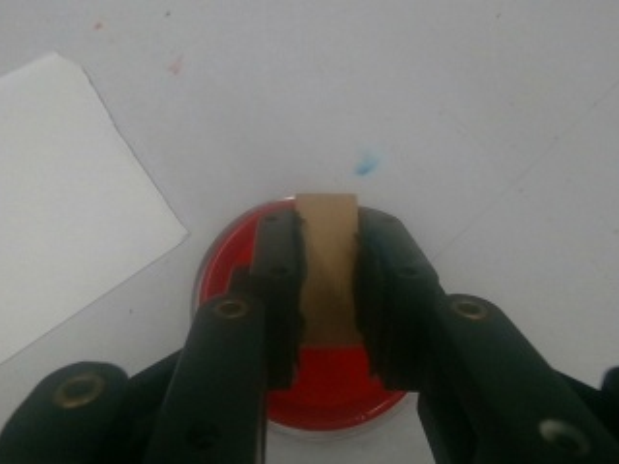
Now determine: pixel (610, 138) or the tan wooden block @ (327, 275), which is farther from the camera?
A. the tan wooden block @ (327, 275)
B. pixel (610, 138)
B
Does pixel (10, 406) appear deeper in the image than pixel (505, 105)?
A. No
B. Yes
A
Pixel (449, 246): less than 280mm from camera?
A. Yes
B. No
A
For this image, is the camera closer to pixel (505, 176) or not, when compared with pixel (585, 86)?
A. Yes
B. No
A
Less than 100mm between the lens and pixel (618, 203)?
A. Yes
B. No
B
what's the real distance pixel (610, 138) to the tan wooden block @ (327, 275)
A. 87mm
B. 180mm
B
How far is pixel (449, 246) from pixel (505, 176)?
A. 46mm
B. 87mm
A
